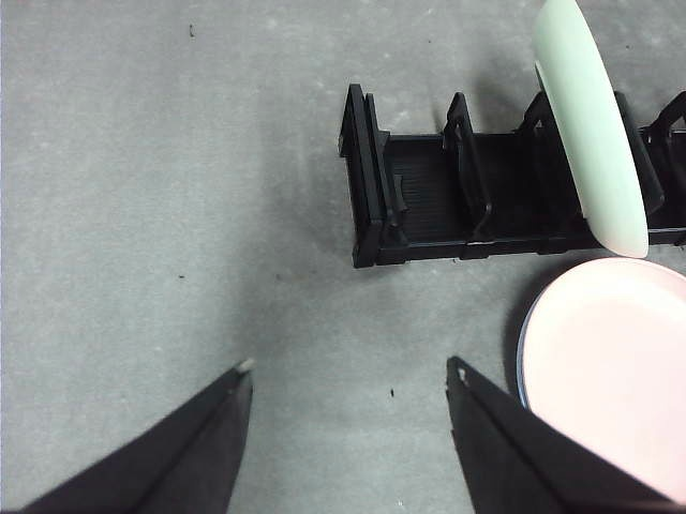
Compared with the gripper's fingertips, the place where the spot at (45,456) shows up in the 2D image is lower.
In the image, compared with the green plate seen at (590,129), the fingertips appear lower.
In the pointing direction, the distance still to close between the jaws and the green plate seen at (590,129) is 7.5 inches.
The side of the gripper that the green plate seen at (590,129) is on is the right.
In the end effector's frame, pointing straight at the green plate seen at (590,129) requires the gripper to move up.
